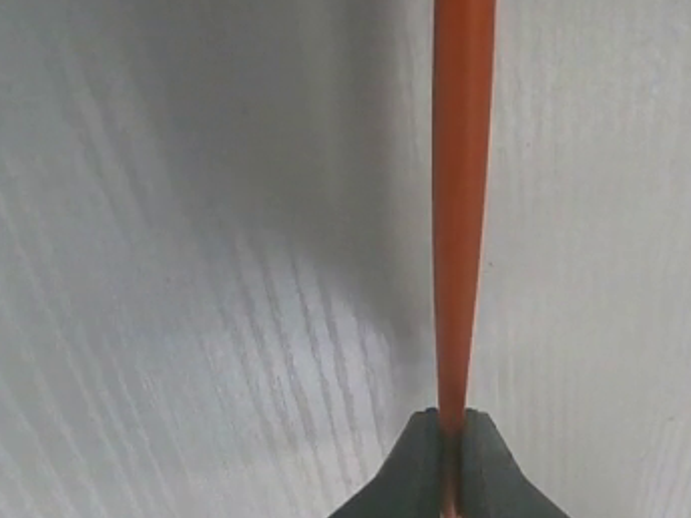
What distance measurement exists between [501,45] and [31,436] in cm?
11.1

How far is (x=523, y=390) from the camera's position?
16.7cm

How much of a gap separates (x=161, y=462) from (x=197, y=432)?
0.034 ft

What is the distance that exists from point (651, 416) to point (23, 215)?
0.139m

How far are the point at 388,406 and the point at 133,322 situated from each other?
0.175ft

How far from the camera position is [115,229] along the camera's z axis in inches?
5.25

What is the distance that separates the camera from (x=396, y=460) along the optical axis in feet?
0.373

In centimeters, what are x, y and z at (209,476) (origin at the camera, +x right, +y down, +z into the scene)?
(-2.8, 4.6, 16.6)

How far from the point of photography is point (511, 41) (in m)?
0.123

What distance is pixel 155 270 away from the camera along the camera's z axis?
5.44 inches

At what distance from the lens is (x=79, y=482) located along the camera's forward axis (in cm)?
16.1

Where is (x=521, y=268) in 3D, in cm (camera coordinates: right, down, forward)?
(3.4, 0.2, 14.8)

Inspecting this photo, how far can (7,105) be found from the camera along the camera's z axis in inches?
4.74

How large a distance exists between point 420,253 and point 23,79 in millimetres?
67

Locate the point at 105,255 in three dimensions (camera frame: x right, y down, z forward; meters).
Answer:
(-0.039, 0.000, 0.136)

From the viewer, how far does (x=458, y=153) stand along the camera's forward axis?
11.2 centimetres

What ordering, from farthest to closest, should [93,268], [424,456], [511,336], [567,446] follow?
[567,446]
[511,336]
[93,268]
[424,456]

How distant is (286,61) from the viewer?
0.396 feet

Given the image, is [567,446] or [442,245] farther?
[567,446]

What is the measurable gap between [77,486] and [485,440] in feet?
0.285

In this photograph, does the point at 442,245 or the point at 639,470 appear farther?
the point at 639,470

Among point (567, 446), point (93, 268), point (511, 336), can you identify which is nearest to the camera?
point (93, 268)
